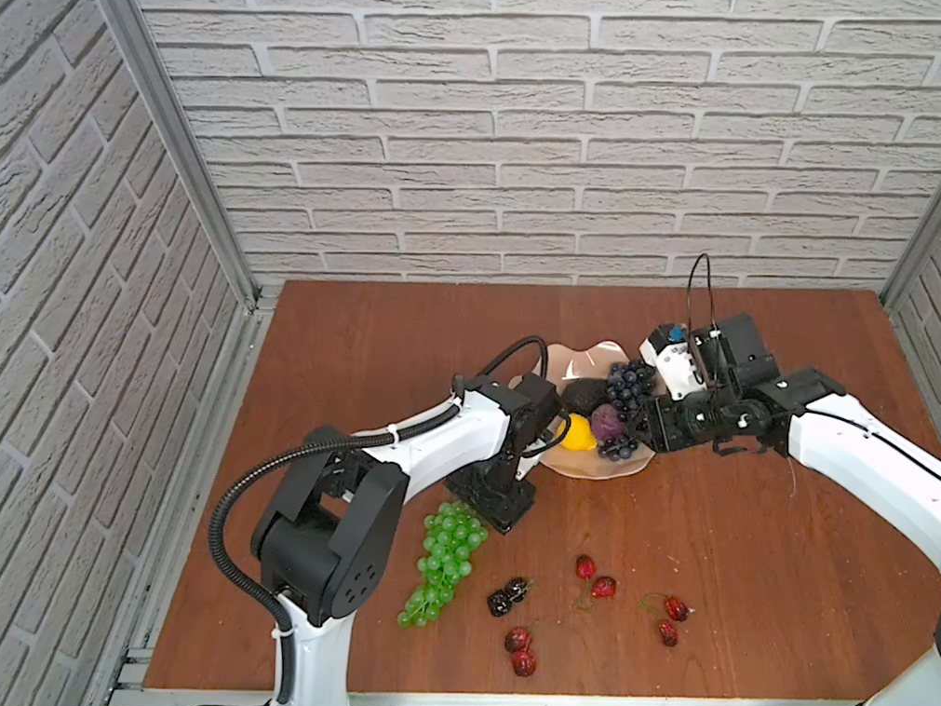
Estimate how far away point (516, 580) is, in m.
0.885
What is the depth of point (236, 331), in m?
1.233
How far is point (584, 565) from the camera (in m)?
0.898
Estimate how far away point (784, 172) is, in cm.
110.2
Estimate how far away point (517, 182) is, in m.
1.108
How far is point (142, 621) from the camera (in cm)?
89.1
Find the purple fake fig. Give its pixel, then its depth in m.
(606, 421), 1.001 m
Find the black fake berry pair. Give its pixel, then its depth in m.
(500, 602), 0.860 m
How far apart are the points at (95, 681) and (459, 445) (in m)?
0.627
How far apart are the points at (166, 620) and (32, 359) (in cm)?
36.5
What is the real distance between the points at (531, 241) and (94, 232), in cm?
65.0
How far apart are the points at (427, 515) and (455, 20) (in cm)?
66.6
